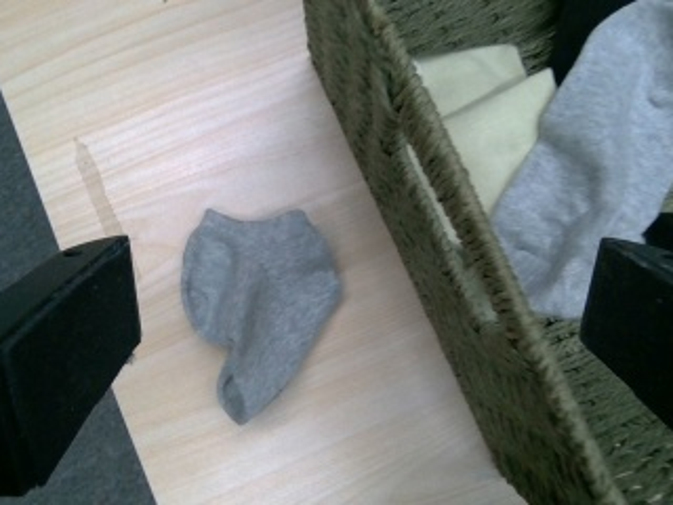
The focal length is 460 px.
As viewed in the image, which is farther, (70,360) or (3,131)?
(3,131)

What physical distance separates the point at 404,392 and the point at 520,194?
0.116m

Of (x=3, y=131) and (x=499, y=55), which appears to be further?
(x=3, y=131)

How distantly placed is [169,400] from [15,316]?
19.9cm

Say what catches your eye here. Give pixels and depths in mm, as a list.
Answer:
- green woven basket (427, 221): 182 mm
- grey sock (608, 158): 197 mm

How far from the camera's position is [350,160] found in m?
0.255

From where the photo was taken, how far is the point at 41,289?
0.069 metres

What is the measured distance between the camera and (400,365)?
0.244 metres

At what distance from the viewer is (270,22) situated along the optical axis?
10.36 inches

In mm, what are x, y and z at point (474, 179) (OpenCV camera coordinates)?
(64, -34, 213)

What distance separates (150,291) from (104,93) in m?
0.117

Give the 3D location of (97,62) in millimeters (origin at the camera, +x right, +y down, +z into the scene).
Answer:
(-138, -110, 260)

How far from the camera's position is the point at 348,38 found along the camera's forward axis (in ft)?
0.551

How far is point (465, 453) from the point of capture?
0.240 metres

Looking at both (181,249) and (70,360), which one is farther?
(181,249)

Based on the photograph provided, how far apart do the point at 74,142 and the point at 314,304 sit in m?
0.165

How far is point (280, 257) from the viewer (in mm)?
237

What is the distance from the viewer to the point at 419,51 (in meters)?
0.256
